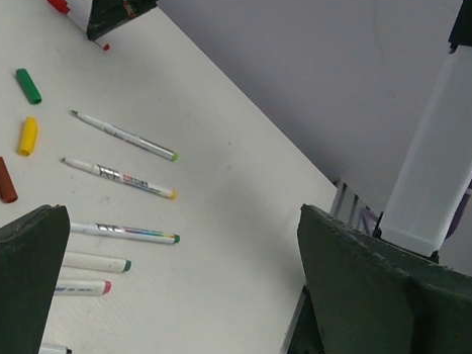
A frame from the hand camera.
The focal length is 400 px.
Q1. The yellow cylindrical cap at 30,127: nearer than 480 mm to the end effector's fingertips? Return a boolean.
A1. True

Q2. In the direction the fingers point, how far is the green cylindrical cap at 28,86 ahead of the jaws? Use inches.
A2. Around 9.6 in forward.

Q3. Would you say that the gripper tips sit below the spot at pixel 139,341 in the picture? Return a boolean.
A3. False.

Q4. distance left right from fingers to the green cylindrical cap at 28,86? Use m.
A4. My estimate is 0.161 m to the left.

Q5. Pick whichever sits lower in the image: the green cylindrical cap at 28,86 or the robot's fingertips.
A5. In the image, the robot's fingertips appear lower than the green cylindrical cap at 28,86.

